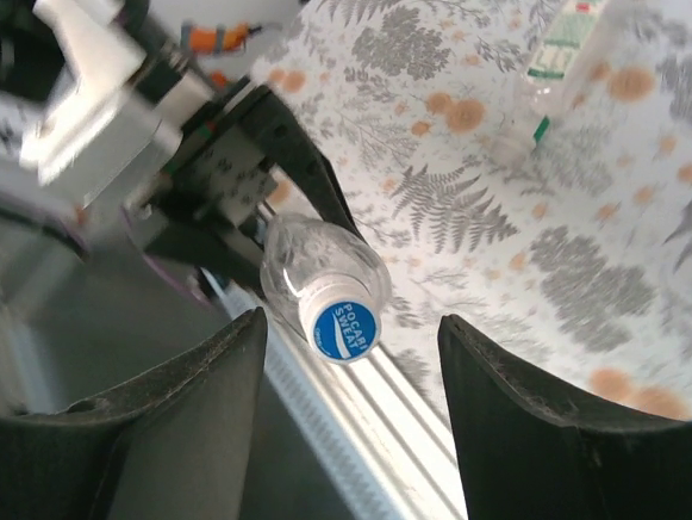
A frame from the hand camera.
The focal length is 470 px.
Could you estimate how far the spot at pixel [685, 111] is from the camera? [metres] 0.446 m
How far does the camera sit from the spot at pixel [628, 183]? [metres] 0.451 m
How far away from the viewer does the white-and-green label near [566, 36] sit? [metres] 0.459 m
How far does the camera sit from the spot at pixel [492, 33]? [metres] 0.571 m
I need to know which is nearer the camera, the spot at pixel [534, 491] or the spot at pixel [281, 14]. The spot at pixel [534, 491]
